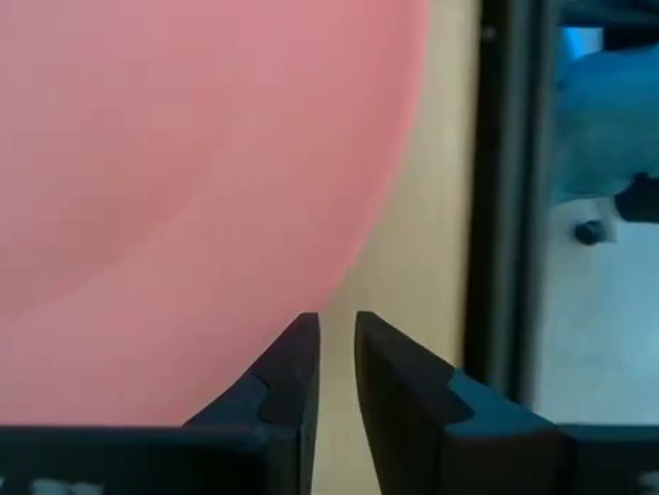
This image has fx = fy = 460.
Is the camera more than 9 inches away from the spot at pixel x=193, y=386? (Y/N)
N
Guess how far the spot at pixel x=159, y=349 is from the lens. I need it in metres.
Approx. 0.125 metres
